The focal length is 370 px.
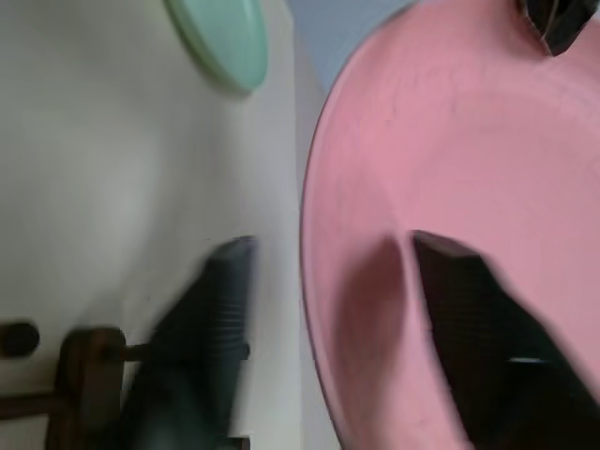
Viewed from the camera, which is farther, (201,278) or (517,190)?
(517,190)

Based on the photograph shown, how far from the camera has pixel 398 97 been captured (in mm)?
120

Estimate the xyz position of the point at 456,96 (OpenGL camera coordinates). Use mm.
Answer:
(59, 48, -136)

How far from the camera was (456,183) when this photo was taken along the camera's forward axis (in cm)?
13.1

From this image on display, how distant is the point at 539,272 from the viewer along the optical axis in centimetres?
13.4

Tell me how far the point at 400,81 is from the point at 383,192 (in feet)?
0.127

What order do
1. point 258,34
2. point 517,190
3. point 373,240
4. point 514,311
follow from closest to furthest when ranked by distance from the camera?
point 514,311
point 373,240
point 517,190
point 258,34

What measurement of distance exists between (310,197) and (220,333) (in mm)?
35

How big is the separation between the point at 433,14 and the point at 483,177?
6.0 centimetres

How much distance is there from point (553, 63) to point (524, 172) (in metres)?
0.047

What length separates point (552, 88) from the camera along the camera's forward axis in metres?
0.152

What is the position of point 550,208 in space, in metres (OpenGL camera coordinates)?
(0.101, 0.007, -0.145)

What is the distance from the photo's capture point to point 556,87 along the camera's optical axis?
0.152 meters

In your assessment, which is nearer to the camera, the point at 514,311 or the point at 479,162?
the point at 514,311

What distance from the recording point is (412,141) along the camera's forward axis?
0.125 metres

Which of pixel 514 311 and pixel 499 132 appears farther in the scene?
pixel 499 132

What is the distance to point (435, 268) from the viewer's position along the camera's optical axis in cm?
8.6

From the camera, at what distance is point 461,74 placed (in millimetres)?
136

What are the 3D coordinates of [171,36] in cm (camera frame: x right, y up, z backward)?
(-10.4, 15.8, -30.7)

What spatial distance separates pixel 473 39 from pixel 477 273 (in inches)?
3.94

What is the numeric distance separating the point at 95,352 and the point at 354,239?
6.13 inches

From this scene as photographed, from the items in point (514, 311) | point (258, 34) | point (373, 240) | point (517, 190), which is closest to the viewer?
point (514, 311)

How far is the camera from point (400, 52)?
11.7cm
